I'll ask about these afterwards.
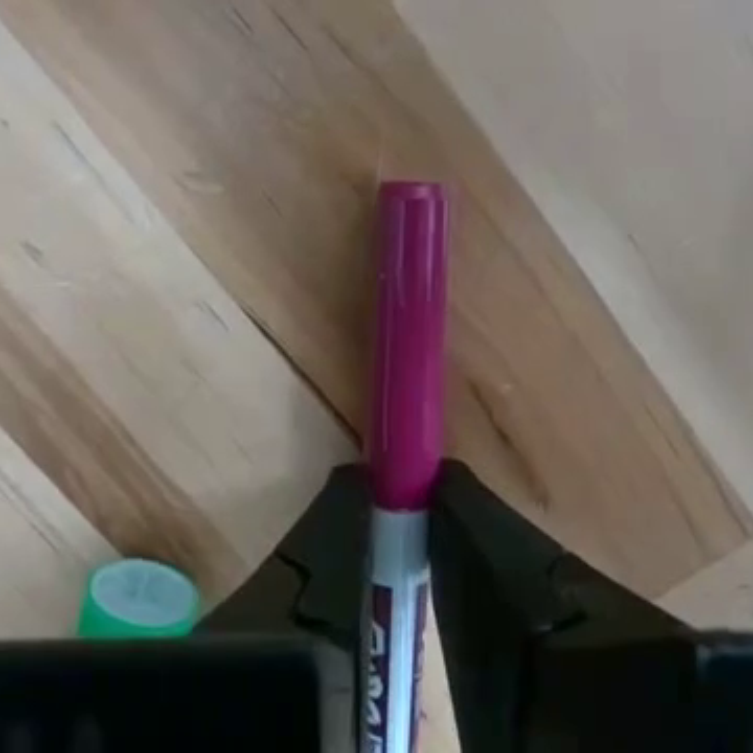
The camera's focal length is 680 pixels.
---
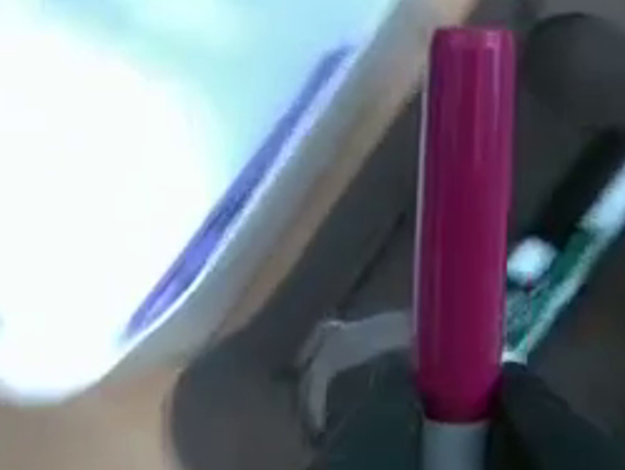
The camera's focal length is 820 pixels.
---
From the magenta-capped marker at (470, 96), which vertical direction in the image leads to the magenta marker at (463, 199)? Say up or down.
down
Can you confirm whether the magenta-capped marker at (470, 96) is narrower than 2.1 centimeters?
yes
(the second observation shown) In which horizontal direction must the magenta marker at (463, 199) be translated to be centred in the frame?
left
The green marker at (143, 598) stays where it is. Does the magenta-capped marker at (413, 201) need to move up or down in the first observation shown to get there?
down
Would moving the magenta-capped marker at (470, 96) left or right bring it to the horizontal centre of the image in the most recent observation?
left
